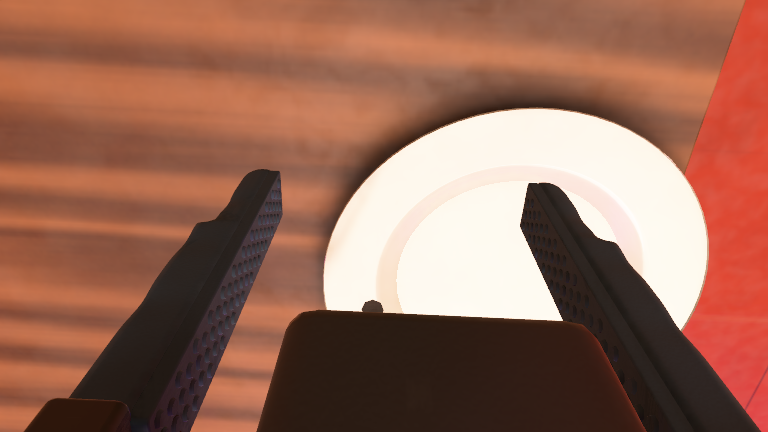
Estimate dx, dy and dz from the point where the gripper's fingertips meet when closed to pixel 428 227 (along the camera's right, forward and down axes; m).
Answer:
(0.024, 0.171, 0.014)

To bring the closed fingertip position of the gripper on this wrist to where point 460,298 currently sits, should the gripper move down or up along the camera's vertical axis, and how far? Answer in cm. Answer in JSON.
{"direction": "down", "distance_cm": 6.6}

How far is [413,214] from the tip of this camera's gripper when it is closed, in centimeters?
15.8

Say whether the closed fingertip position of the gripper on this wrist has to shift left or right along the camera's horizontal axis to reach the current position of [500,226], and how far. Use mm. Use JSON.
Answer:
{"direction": "right", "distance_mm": 72}

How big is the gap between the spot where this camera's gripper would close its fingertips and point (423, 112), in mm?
151

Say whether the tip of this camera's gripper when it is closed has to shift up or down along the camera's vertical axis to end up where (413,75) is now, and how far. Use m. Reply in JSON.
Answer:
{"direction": "up", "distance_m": 0.078}

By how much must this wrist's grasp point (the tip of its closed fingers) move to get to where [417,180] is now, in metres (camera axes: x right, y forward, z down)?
(0.014, 0.143, -0.016)

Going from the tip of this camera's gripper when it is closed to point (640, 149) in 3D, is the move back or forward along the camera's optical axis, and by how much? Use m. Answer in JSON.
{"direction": "forward", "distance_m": 0.128}

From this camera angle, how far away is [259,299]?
1.238 ft

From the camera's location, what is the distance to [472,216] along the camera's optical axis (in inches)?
13.17

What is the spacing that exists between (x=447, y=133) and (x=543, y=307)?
159mm

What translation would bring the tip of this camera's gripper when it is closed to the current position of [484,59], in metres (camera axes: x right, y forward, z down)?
(0.052, 0.123, -0.085)

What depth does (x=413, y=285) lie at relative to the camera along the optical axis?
0.362 meters

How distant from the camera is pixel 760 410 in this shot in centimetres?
147.6

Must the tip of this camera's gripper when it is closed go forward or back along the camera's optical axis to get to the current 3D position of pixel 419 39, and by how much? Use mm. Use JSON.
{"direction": "forward", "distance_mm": 119}

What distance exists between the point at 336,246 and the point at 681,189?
0.720ft

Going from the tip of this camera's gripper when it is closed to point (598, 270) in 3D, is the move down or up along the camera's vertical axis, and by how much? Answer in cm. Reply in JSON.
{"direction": "down", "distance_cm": 1.9}

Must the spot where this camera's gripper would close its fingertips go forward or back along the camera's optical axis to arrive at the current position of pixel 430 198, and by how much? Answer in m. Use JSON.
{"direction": "forward", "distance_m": 0.151}

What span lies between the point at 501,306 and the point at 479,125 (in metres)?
0.145

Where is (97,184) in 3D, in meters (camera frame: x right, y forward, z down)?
(-0.192, 0.336, -0.021)
